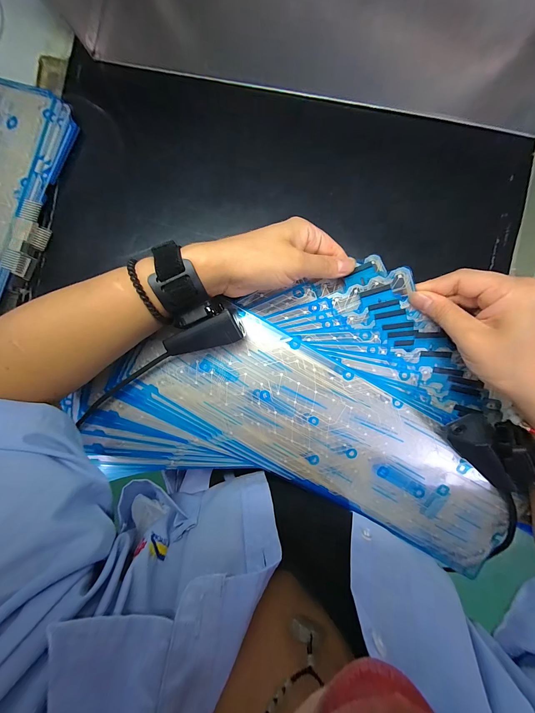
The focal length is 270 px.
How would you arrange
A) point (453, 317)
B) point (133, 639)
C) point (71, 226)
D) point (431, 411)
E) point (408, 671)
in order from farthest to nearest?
point (71, 226) → point (431, 411) → point (453, 317) → point (408, 671) → point (133, 639)

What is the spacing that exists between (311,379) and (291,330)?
0.172 ft

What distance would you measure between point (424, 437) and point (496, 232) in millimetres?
213

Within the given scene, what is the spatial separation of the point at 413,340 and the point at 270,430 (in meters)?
0.16

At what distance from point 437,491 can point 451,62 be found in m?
0.43

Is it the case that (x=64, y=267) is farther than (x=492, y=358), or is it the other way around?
(x=64, y=267)

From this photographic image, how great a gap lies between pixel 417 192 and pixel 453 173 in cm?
3.7

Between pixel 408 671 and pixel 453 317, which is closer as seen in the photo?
pixel 408 671

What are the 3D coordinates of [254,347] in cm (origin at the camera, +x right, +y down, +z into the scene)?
(-1.3, -0.9, 26.8)

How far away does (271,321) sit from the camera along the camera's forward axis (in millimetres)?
268

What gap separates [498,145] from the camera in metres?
0.26

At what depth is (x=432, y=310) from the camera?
0.730 ft

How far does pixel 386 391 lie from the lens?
0.852 ft

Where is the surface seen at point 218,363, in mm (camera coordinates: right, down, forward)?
(-50, 7, 272)

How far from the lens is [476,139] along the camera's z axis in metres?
0.26

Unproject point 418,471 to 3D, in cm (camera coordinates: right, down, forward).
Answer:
(14.7, 11.2, 26.2)

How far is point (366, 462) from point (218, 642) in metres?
0.18

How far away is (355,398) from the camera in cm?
26.3

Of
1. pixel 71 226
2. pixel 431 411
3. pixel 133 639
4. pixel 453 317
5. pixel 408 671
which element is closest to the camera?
pixel 133 639

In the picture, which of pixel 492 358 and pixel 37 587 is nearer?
pixel 37 587

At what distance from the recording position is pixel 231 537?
0.710ft

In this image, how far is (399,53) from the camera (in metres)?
0.28

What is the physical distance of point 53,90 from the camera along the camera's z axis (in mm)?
290
